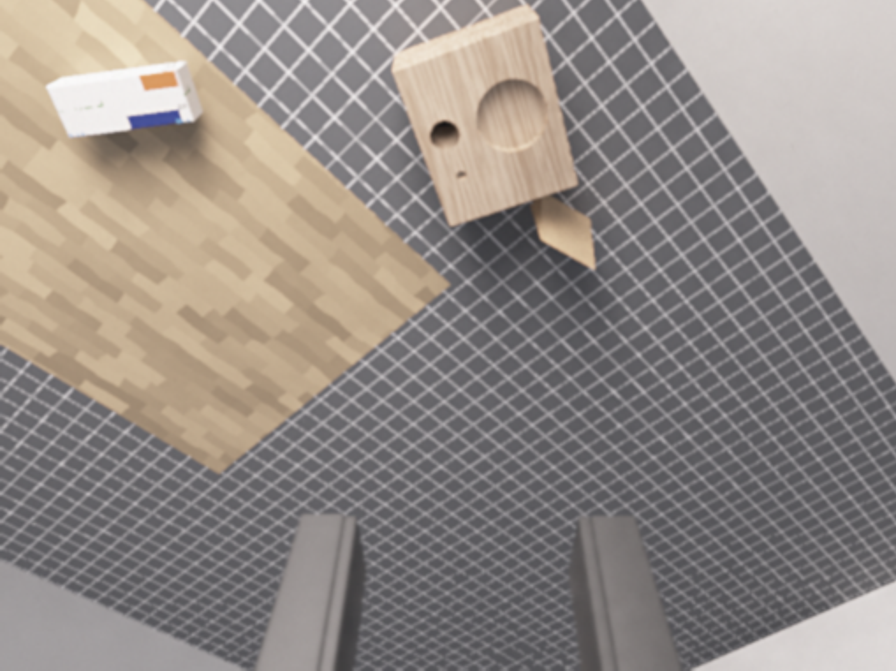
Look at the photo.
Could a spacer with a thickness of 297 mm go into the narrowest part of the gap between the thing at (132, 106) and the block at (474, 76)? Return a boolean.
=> false
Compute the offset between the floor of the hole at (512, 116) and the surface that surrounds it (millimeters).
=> 7 mm
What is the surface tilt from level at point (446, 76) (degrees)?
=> 0°
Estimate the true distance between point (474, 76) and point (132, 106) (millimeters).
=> 231 mm
